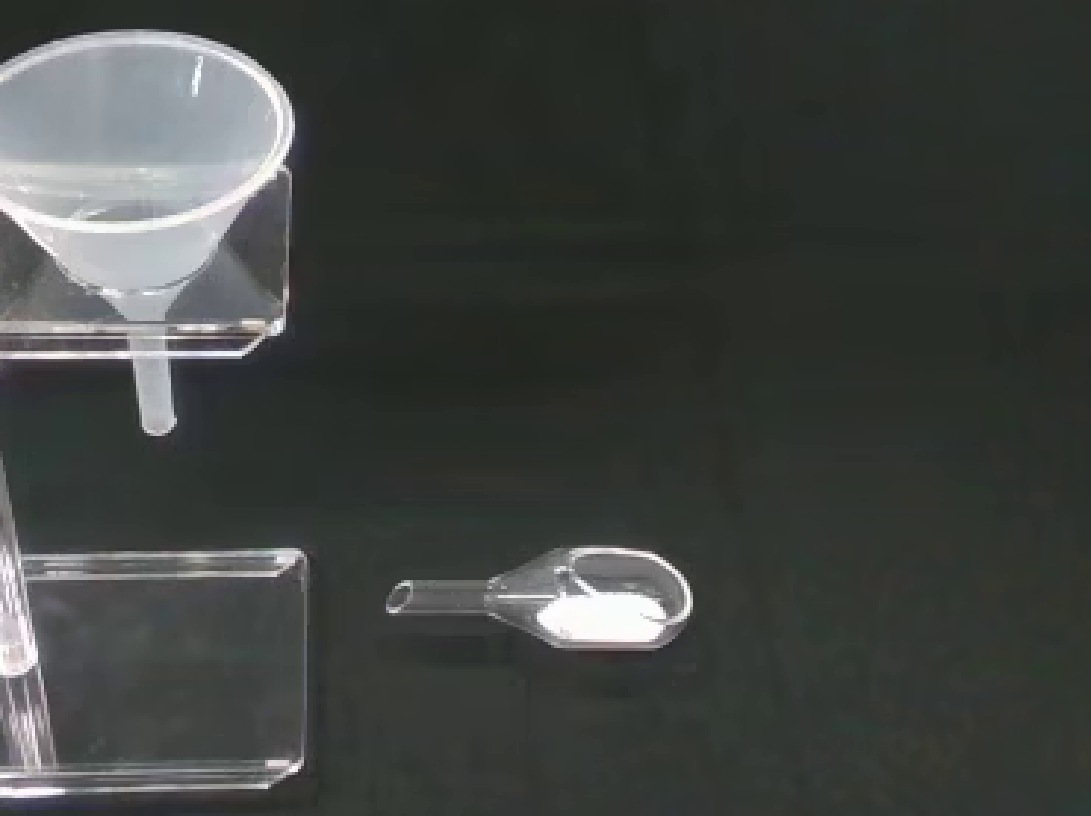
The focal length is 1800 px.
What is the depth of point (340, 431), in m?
0.70
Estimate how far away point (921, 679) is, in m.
0.62
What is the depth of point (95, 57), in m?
0.50
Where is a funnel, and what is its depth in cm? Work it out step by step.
Pixel: (122, 145)
Endpoints: (59, 266), (285, 101)
Size in pixels = sqrt((285 - 59)**2 + (266 - 101)**2) = 280 px
Actual size ~ 7.4 cm
Distance = focal length * actual size / size in pixels = 1800 * 7.4 / 280 = 47.6 cm
